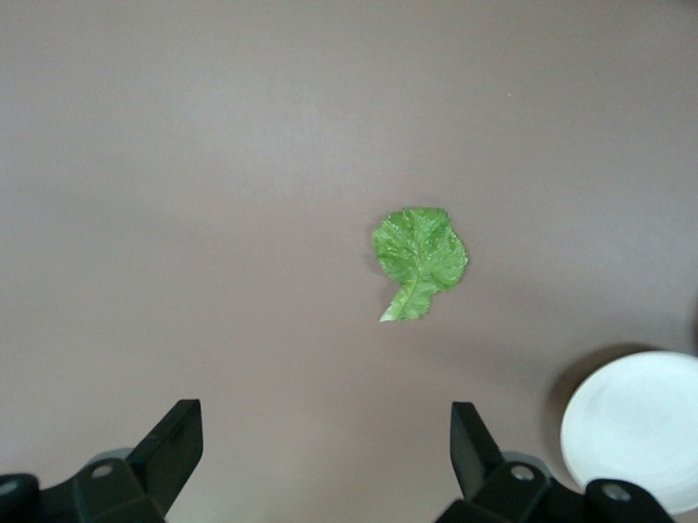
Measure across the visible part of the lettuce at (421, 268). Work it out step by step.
True size ≈ 14.2 cm
Endpoints: (415, 208), (426, 311)
Size in pixels = sqrt((426 - 415)^2 + (311 - 208)^2) = 104 px
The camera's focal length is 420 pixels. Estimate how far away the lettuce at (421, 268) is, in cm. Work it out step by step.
Depth = focal length * true size / size in pixels = 420 * 14.2 / 104 = 57.3 cm
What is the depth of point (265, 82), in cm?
57.4
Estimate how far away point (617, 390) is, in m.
0.559
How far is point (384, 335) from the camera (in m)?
0.603
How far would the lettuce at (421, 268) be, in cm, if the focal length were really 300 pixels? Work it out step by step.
Depth = focal length * true size / size in pixels = 300 * 14.2 / 104 = 41.0 cm
